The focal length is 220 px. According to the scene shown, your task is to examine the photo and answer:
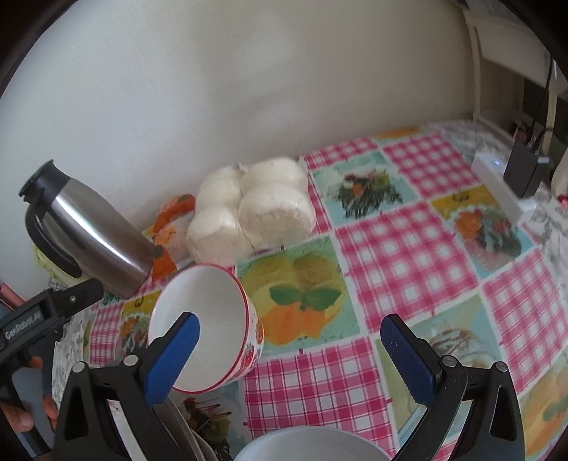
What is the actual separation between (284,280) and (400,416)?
0.175 meters

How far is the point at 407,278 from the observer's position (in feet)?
0.598

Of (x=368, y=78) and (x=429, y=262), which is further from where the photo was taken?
(x=368, y=78)

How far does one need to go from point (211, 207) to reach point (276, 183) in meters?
0.075

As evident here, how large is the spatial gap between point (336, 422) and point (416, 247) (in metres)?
0.181

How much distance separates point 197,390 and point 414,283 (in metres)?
0.205

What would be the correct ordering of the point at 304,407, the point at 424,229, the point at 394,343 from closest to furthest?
1. the point at 394,343
2. the point at 304,407
3. the point at 424,229

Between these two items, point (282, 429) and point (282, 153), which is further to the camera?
point (282, 153)

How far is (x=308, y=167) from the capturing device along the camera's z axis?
0.328 m

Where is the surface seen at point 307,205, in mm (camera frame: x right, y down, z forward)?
(19, -44, 211)

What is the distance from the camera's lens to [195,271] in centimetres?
18.9

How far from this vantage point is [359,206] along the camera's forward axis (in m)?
0.253

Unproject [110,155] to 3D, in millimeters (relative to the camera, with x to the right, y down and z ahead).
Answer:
(-348, -186, 292)

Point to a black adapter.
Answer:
(511,184)

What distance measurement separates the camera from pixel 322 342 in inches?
7.05

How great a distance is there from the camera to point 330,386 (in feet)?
0.507

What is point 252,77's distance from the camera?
265mm

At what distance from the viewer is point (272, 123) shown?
333 mm
